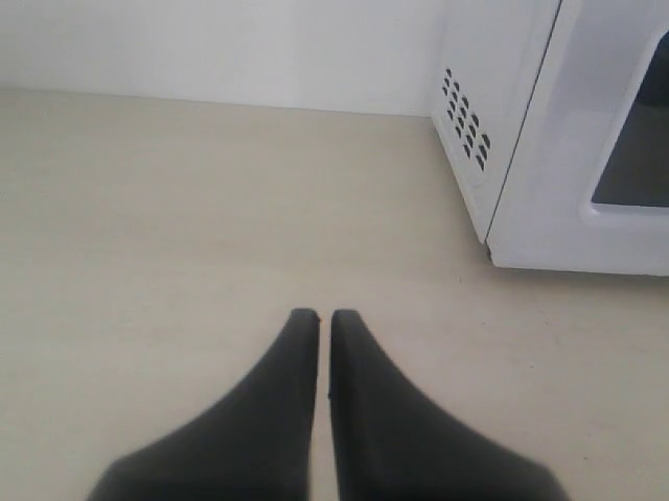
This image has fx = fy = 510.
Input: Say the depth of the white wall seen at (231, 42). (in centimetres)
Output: Somewhere near 59.7 centimetres.
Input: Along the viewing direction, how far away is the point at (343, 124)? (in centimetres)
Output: That's 62.6 centimetres.
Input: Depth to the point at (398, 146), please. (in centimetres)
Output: The point at (398, 146) sits about 58.7 centimetres away.
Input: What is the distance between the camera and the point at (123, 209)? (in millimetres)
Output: I'd say 457 millimetres.
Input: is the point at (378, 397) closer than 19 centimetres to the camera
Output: Yes.
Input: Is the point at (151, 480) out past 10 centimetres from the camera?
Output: No.
